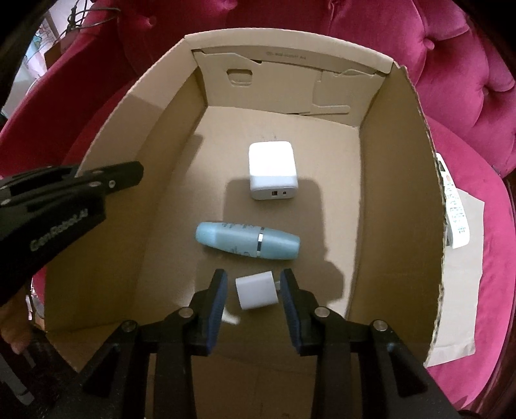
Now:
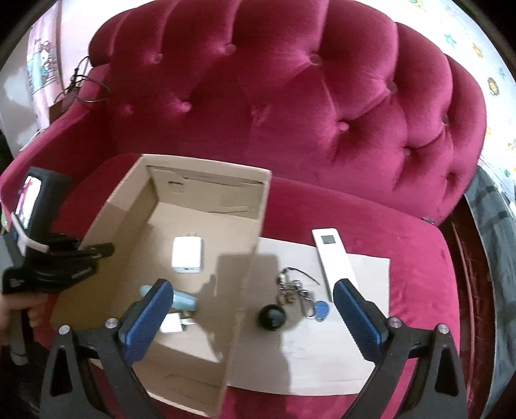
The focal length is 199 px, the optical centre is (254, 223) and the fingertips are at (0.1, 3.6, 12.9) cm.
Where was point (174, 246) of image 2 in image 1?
[250, 157]
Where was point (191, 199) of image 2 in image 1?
[265, 94]
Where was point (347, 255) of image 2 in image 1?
[456, 189]
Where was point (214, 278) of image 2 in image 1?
[317, 207]
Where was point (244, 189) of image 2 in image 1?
[351, 79]
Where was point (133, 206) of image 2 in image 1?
[172, 104]
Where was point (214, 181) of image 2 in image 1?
[306, 63]
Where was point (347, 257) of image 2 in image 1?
[457, 191]
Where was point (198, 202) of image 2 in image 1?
[276, 97]
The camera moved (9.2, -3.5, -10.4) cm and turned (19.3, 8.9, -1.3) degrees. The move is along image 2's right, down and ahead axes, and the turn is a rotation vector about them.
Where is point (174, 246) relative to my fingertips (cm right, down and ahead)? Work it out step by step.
Same point in image 1: (250, 157)
Lens distortion: too large to triangulate
Estimated depth ≈ 28.8 cm
Right of the camera ≈ -12.5 cm
Down from the camera ≈ 3.6 cm
From the fingertips = (right, down, depth) - fingertips = (-12.5, 3.6, 28.8) - (0.1, 3.6, 12.9) = (-12.6, 0.0, 15.9) cm
Between the fingers? no
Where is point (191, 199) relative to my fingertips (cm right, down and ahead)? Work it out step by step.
Same point in image 1: (265, 94)
Lens distortion: too large to triangulate
Estimated depth ≈ 34.3 cm
Right of the camera ≈ -11.4 cm
Down from the camera ≈ -4.2 cm
From the fingertips = (right, down, depth) - fingertips = (-11.4, -4.2, 34.3) - (0.1, 3.6, 12.9) = (-11.5, -7.8, 21.4) cm
Between the fingers? no
